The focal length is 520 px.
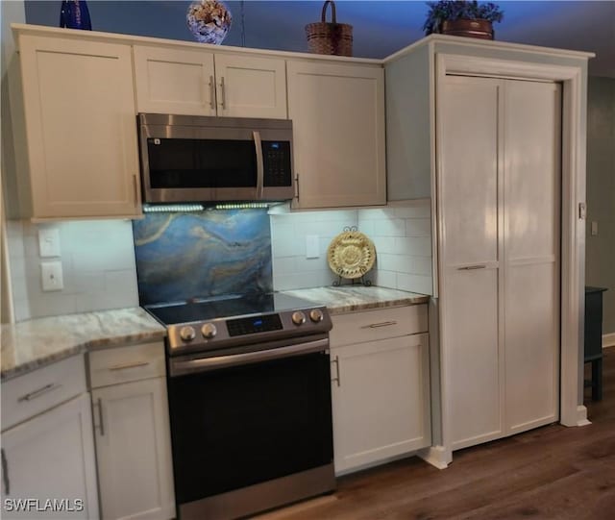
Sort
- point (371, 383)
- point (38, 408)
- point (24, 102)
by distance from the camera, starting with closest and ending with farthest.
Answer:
point (38, 408) → point (24, 102) → point (371, 383)

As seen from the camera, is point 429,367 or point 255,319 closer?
point 255,319

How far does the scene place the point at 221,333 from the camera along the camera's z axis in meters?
2.13

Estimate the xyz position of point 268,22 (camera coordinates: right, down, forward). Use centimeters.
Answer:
(-24, -146, 319)

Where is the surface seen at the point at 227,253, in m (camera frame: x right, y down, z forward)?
(-0.44, -0.04, 2.84)

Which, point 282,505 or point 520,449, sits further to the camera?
point 520,449

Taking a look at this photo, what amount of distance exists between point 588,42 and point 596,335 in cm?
208

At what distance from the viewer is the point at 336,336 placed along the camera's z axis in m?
2.46

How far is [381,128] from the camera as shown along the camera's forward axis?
9.15 ft

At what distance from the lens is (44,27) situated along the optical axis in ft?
6.89

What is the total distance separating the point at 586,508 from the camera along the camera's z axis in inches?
89.7

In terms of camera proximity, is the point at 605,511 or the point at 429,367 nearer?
the point at 605,511

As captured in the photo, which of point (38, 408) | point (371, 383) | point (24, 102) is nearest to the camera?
point (38, 408)

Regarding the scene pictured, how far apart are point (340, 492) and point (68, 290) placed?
1.62 metres

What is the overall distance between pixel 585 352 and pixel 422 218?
1.79 meters

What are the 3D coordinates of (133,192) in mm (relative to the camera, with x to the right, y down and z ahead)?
(-775, -299, 2312)

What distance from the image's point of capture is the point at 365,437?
2566 mm

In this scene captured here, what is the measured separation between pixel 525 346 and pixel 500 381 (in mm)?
249

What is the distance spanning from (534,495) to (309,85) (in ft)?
7.30

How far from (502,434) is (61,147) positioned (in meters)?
2.64

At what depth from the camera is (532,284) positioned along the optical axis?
2.90 metres

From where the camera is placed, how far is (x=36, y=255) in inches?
95.4

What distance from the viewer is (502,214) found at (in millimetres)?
2750
